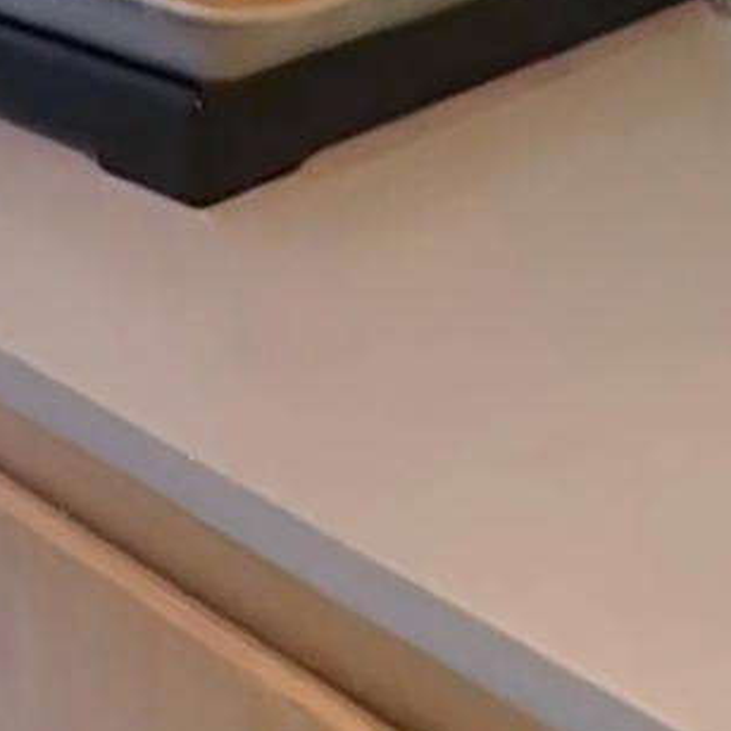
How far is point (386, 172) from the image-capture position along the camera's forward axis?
1.437 feet

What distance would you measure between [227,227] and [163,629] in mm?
131

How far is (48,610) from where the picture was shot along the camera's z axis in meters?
0.36

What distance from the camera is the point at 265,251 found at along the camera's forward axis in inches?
16.57

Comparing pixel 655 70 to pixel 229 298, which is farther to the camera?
pixel 655 70

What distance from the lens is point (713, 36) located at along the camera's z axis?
1.720ft

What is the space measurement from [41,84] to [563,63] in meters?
0.17

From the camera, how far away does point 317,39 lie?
1.364 ft

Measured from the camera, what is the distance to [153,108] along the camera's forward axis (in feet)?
1.31

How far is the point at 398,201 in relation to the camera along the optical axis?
1.487 ft

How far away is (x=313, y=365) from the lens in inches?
19.17

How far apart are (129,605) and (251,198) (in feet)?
0.41

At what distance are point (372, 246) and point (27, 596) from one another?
0.16m

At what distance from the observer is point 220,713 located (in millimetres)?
310

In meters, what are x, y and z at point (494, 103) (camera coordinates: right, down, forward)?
(0.040, -0.082, 0.465)

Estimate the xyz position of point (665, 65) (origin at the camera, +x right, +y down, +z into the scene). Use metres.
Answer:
(0.102, -0.103, 0.514)

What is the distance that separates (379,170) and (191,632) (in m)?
0.18

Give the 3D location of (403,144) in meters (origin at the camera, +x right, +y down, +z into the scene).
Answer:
(0.011, -0.065, 0.437)

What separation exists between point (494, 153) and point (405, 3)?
0.210 feet
